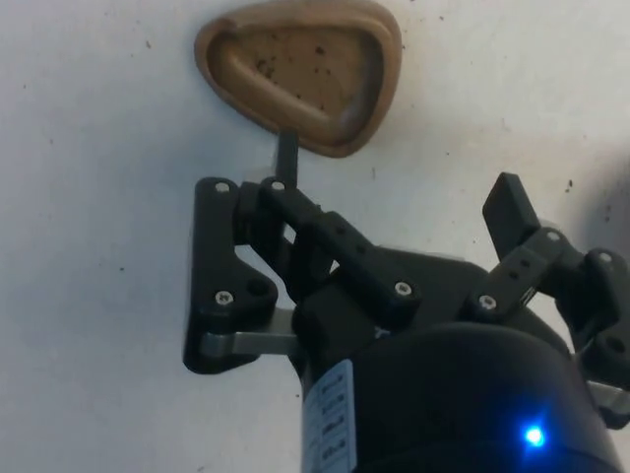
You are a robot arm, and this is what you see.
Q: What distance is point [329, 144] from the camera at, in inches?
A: about 12.7 in
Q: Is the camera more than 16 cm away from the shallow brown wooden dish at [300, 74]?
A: yep
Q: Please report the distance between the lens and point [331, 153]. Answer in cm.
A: about 32.5 cm
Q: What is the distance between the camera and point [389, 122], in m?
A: about 0.315 m
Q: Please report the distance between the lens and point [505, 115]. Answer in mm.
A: about 308 mm
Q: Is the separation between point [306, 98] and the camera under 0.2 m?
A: nope
